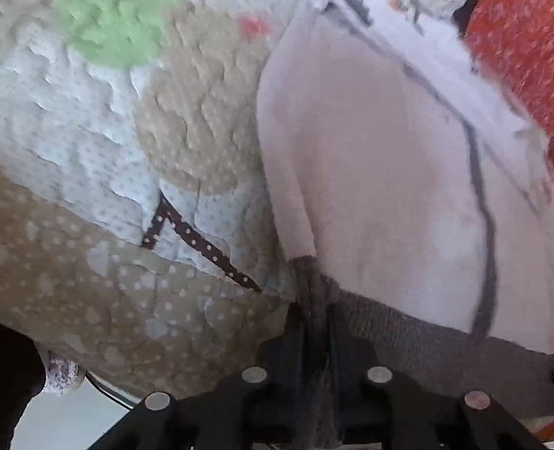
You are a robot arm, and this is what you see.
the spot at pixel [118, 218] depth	5 inches
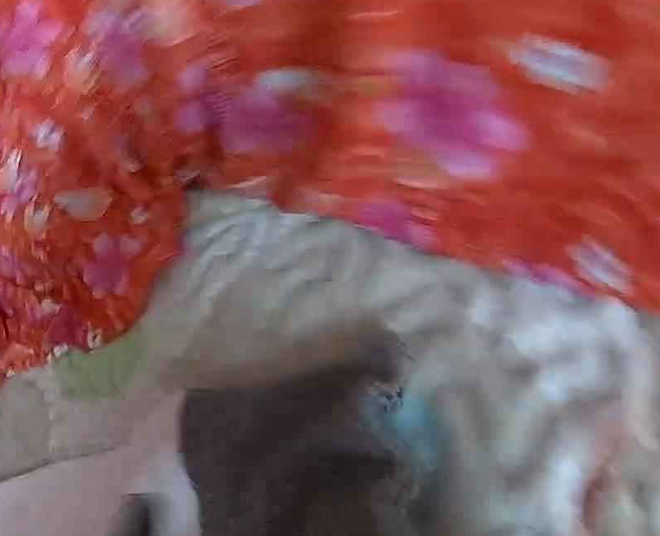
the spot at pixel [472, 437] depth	5 inches
